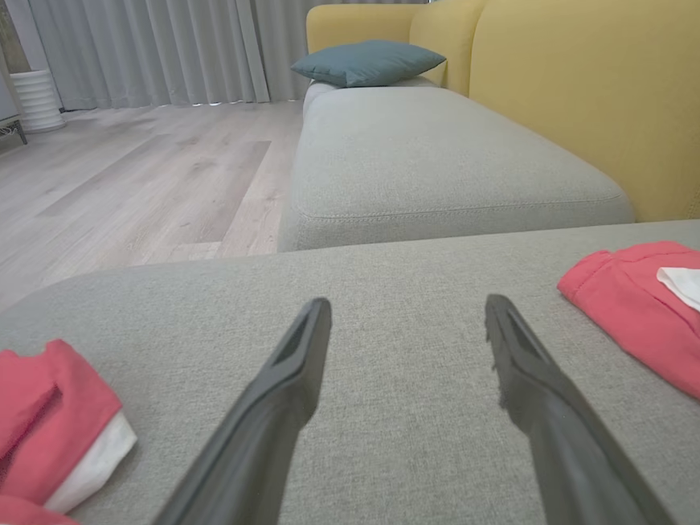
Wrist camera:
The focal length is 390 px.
1. Tell me the distance from the viewpoint to the yellow backrest @ (694, 88).
A. 0.90 m B. 0.48 m
B. 0.48 m
2. Let me know the depth of the blue pillow @ (366, 59).
A. 1.54 m B. 0.34 m C. 0.16 m D. 0.72 m
A. 1.54 m
3. quick q: the spot at pixel (339, 27) farther from cam than the spot at pixel (436, 307)?
A. Yes B. No
A. Yes
4. The spot at pixel (85, 63) is how far from the camera?
A. 6.10 m B. 3.37 m
B. 3.37 m
5. The spot at pixel (552, 84) vs the spot at pixel (88, 231), which is nearer the lens?
A. the spot at pixel (88, 231) B. the spot at pixel (552, 84)
B. the spot at pixel (552, 84)
6. Using depth, how far is the blue pillow @ (366, 59) from the yellow backrest @ (694, 88)?
A. 0.83 m B. 1.26 m C. 0.54 m D. 1.92 m
B. 1.26 m
